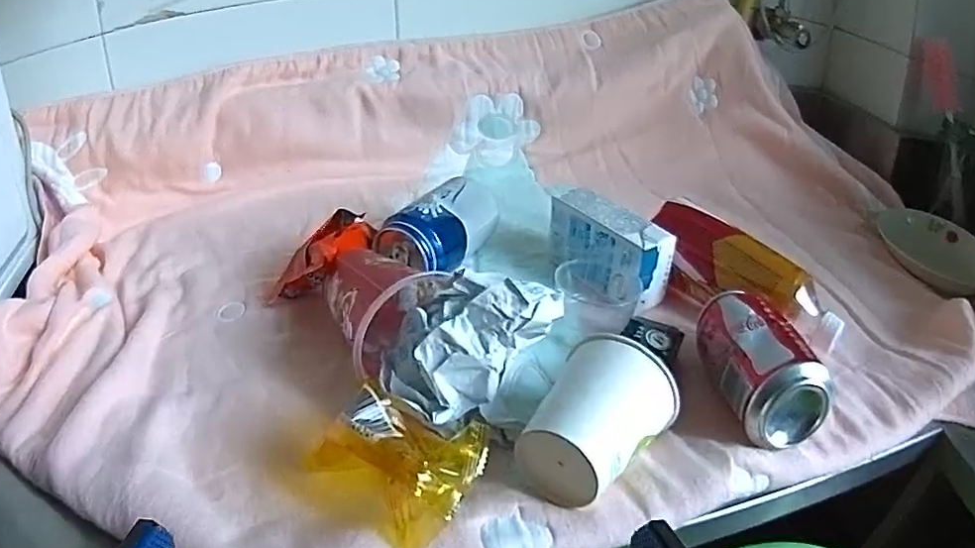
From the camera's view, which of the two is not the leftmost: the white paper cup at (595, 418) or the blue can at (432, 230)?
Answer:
the white paper cup
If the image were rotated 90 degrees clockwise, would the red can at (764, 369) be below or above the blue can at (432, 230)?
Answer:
below
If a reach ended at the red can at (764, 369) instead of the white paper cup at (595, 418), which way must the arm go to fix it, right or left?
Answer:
left
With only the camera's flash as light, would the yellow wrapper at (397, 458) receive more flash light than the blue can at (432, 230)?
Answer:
yes
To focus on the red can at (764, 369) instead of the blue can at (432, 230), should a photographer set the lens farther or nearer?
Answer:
nearer
